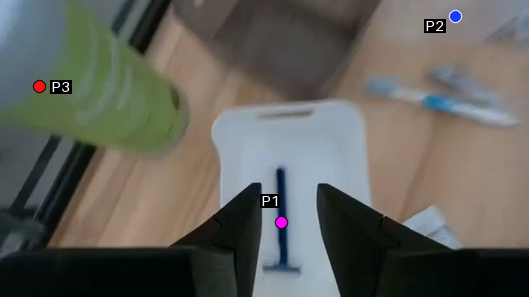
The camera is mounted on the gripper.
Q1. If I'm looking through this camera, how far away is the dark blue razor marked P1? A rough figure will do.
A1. 291 millimetres

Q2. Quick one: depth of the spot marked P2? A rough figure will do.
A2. 311 millimetres

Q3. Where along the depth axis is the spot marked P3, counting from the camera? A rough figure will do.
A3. 172 millimetres

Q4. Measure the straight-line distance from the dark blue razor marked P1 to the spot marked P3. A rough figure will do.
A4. 235 millimetres

